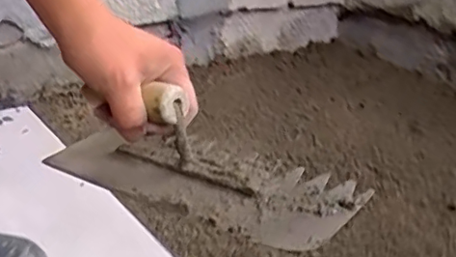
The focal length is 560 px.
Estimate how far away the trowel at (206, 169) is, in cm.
42.7
